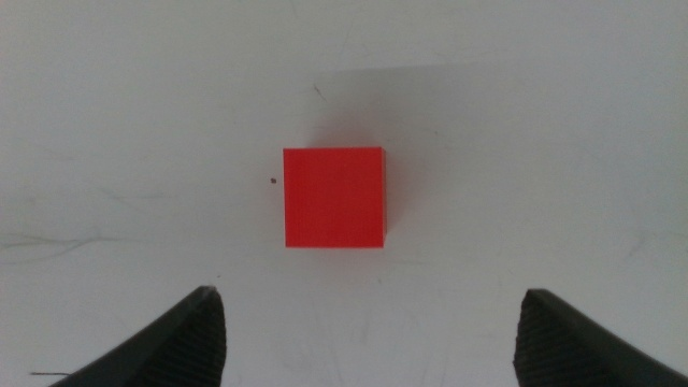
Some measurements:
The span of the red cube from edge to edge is 51 mm.
